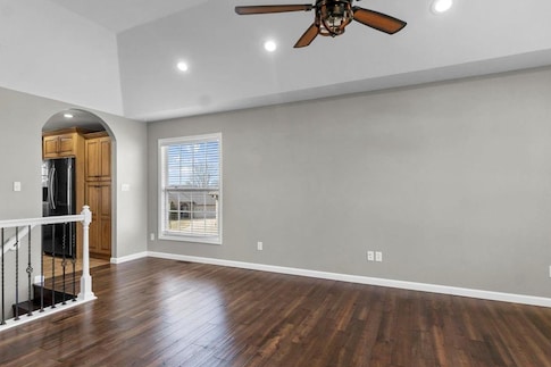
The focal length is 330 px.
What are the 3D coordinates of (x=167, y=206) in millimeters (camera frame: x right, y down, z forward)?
(-1994, 414, 6005)

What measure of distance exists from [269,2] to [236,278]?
3.49 metres

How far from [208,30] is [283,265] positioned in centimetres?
337

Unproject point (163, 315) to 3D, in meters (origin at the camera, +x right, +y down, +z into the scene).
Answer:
(-1.16, 1.35, 3.38)

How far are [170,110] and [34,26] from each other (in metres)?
2.09

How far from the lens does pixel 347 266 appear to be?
15.2 feet

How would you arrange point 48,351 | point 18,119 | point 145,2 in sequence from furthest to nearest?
1. point 18,119
2. point 145,2
3. point 48,351

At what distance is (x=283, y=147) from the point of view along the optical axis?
5035 millimetres

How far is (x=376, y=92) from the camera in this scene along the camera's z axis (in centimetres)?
451

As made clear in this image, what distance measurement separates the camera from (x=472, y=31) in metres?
3.36

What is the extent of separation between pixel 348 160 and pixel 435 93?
132 centimetres

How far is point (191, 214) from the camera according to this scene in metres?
5.78

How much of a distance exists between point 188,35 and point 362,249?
3537 millimetres

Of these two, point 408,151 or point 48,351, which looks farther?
point 408,151

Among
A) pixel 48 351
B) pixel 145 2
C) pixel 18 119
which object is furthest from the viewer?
pixel 18 119

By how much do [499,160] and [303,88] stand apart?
2415 mm

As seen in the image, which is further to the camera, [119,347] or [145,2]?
[145,2]

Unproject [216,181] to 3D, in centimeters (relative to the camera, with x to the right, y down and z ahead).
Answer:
(-101, -4, 556)

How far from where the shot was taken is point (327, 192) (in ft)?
15.6

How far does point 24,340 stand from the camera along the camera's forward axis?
276 centimetres

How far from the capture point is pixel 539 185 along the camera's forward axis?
3.85 m

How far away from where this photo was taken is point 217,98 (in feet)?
15.7
